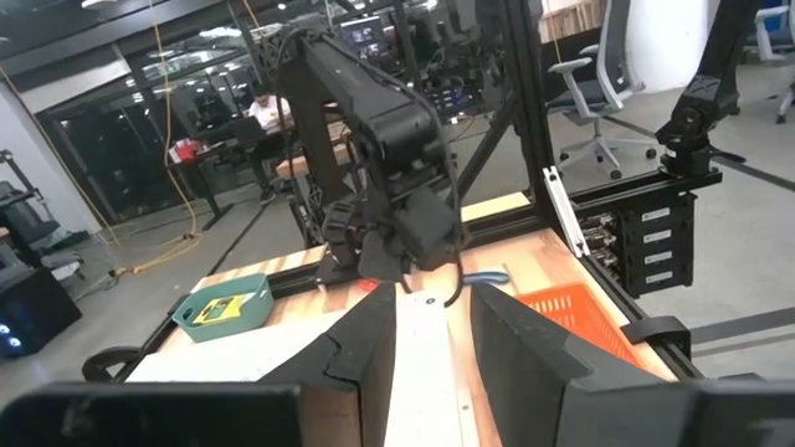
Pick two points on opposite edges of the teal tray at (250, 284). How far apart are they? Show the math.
Physical size: about 16.3 cm
Edge pixels: (176, 323), (271, 296)
Apparent size = sqrt((271 - 176)^2 + (323 - 296)^2) = 99 px
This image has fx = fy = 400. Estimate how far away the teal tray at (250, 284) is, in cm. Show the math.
Depth = focal length * physical size / apparent size = 400 * 16.3 / 99 = 65.9 cm
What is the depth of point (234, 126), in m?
4.033
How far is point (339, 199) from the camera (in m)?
0.656
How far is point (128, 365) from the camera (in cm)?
66.3
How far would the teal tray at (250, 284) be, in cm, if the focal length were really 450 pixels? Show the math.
Depth = focal length * physical size / apparent size = 450 * 16.3 / 99 = 74.1 cm
